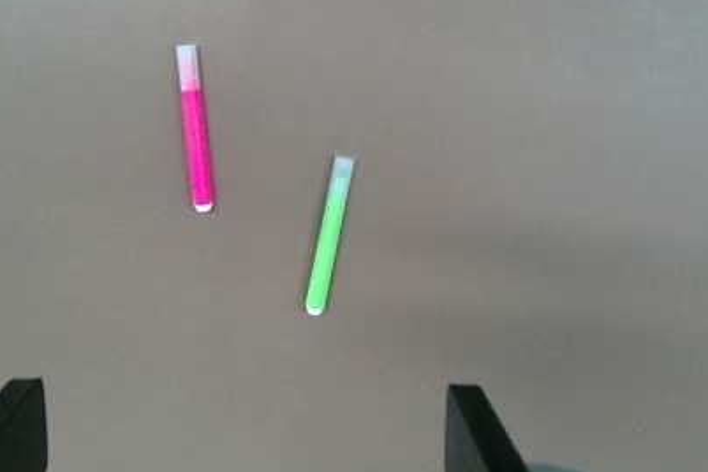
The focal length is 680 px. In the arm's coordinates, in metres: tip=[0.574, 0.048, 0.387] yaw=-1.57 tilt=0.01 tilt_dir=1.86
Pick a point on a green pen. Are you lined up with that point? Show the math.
Green pen: pixel (342, 166)
Where the gripper would land: (287, 168)
Offset right in the image ≈ 0.044 m
Offset up in the image ≈ 0.002 m
Image right, in the arm's axes = (cos(yaw), sin(yaw)) = (cos(-1.57), sin(-1.57)) = (0.001, -1.000)
Image up, in the arm's axes = (-sin(yaw), cos(yaw)) = (1.000, 0.001)
Move = offset right · image right + offset up · image up = 0.044 · (0.001, -1.000) + 0.002 · (1.000, 0.001) = (0.002, -0.044) m
Target = tip + move = (0.574, 0.048) + (0.002, -0.044) = (0.576, 0.004) m
Length of the move = √(0.002² + (-0.044)²) = 0.044 m
Lined up (within 0.02 m)? 0.044 ≥ 0.02, so no
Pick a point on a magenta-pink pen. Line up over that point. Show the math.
Magenta-pink pen: pixel (194, 115)
Where the gripper would land: (287, 168)
Offset right in the image ≈ -0.072 m
Offset up in the image ≈ 0.044 m
Image right, in the arm's axes = (cos(yaw), sin(yaw)) = (cos(-1.57), sin(-1.57)) = (0.001, -1.000)
Image up, in the arm's axes = (-sin(yaw), cos(yaw)) = (1.000, 0.001)
Move = offset right · image right + offset up · image up = -0.072 · (0.001, -1.000) + 0.044 · (1.000, 0.001) = (0.044, 0.072) m
Target = tip + move = (0.574, 0.048) + (0.044, 0.072) = (0.618, 0.120) m
Length of the move = √(0.044² + 0.072²) = 0.084 m
Lined up before the move (within 0.02 m)? 0.084 ≥ 0.02, so no
